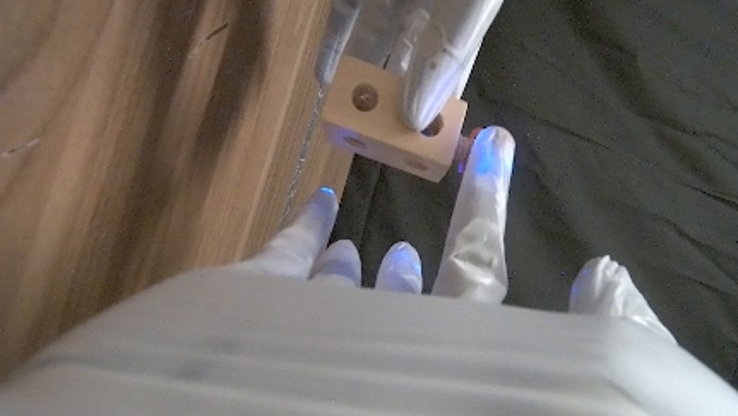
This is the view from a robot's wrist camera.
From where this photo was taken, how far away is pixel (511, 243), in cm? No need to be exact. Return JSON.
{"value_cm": 64}

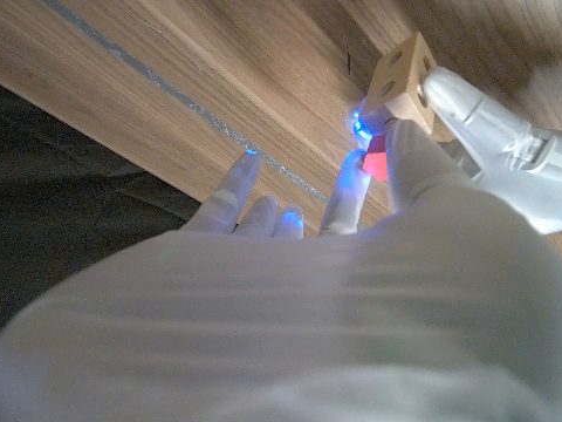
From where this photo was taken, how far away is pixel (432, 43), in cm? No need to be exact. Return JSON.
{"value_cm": 24}

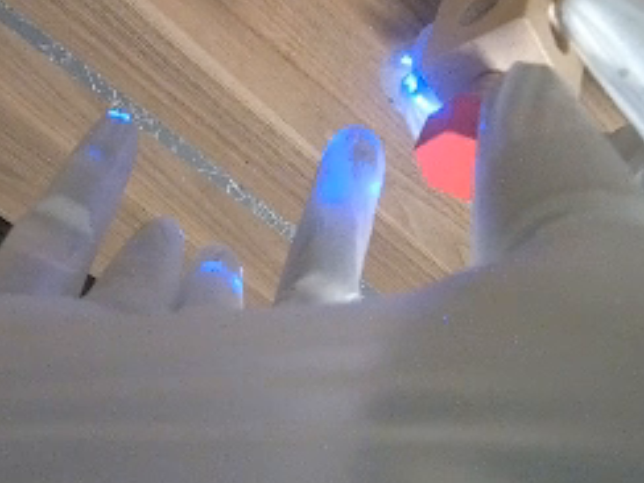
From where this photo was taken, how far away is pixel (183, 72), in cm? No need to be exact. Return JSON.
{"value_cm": 37}

